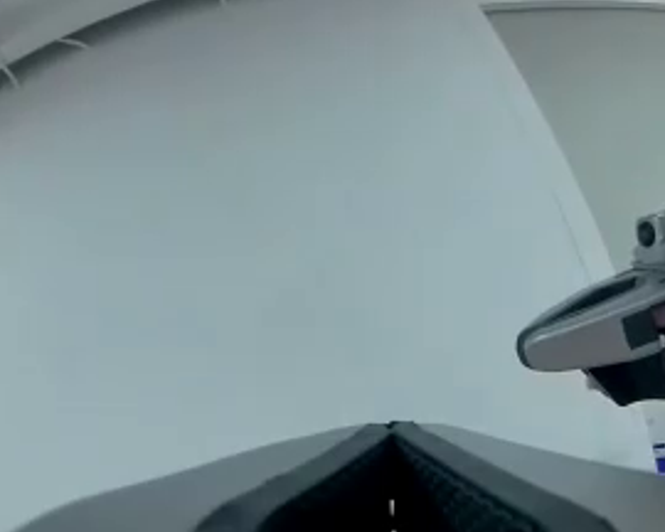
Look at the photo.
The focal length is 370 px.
Find the distance between pixel (119, 249) and the camera. Approximately 38.4 inches
Straight-line distance, pixel (609, 62) to pixel (471, 158)? Approximately 27.0 inches
Is the separation between pixel (114, 442) and the camera under 60 inches? True or false? True
Taking 90 inches as the threshold, is pixel (471, 158) beyond it from the camera? True or false? False
I want to know how far pixel (149, 173) is from the camera. Approximately 39.5 inches
I'd like to know the distance between pixel (119, 249) and pixel (149, 173). Approximately 9.0 inches
